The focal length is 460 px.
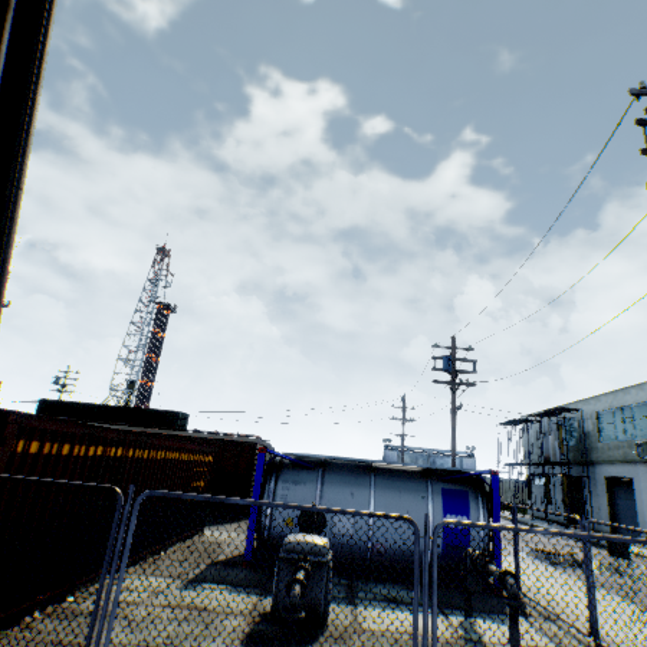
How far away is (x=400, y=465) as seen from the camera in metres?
14.3

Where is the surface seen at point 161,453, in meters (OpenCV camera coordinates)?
(-4.33, 3.43, 12.66)

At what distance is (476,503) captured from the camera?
13.1 meters

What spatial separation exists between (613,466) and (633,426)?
402 cm

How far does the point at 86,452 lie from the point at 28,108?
6.86m

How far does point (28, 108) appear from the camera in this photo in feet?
12.6

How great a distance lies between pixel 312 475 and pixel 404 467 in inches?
110

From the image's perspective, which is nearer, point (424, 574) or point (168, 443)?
point (424, 574)

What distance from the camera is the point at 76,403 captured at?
132 ft

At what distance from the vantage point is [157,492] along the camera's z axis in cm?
604

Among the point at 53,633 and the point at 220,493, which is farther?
the point at 220,493

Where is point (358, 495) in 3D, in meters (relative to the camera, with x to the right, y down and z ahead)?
(1.00, 4.77, 13.27)

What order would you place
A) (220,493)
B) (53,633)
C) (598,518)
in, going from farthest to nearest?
1. (598,518)
2. (220,493)
3. (53,633)

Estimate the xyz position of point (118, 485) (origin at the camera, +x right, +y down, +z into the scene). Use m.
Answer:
(-4.44, 3.46, 10.31)

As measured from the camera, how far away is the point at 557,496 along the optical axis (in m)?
43.1

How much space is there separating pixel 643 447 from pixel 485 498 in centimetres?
2338

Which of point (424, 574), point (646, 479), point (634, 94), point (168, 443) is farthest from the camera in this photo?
point (646, 479)

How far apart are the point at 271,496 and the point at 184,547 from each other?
11.8 feet

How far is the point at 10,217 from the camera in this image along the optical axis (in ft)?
12.6

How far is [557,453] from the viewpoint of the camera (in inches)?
1482

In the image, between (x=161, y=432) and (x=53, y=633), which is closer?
(x=53, y=633)

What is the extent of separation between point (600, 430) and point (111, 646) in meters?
39.0

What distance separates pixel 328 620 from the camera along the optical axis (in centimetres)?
893
